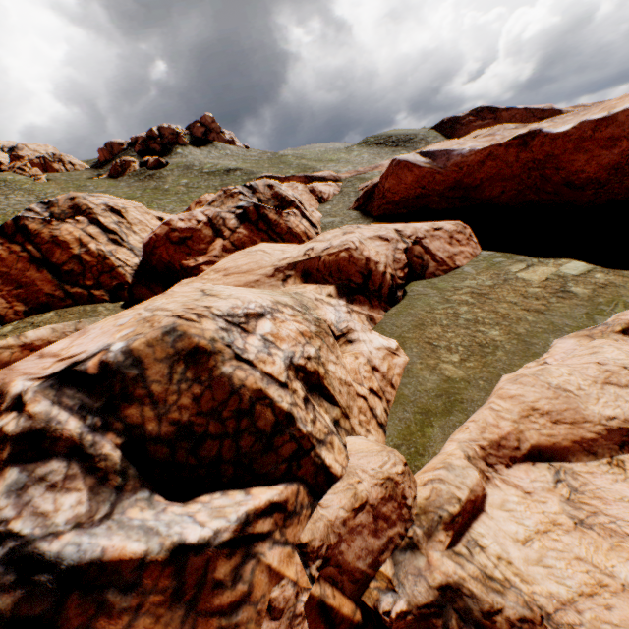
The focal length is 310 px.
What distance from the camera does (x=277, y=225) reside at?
27.1m

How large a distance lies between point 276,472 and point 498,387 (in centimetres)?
815

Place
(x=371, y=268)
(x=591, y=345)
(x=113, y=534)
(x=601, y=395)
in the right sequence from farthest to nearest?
(x=371, y=268) > (x=591, y=345) > (x=601, y=395) > (x=113, y=534)

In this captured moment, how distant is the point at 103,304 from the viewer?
22672mm

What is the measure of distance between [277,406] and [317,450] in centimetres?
147

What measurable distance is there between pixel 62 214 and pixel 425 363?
30767mm

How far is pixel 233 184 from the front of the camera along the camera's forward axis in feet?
174

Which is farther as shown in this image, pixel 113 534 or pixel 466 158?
pixel 466 158

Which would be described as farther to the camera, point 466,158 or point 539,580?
point 466,158

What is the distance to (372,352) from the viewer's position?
14.1 meters

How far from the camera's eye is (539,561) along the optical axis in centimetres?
683

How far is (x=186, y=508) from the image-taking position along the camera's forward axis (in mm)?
6535

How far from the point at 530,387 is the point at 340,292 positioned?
32.8 ft

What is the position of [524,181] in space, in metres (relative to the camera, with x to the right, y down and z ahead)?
(18.57, -11.78, 27.83)

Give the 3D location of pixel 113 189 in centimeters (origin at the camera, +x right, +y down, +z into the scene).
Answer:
(-3487, -2174, 5456)

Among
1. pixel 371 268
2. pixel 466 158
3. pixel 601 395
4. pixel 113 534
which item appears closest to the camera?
pixel 113 534

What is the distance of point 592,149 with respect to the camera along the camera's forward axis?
78.2 ft

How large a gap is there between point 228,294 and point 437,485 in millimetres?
8145

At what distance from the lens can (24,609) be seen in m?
4.38

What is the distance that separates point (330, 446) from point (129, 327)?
617 centimetres

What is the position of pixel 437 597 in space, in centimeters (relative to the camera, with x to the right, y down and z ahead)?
(253, 579, 644)

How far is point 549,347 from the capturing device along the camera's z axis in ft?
48.0

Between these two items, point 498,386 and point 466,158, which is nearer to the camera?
point 498,386
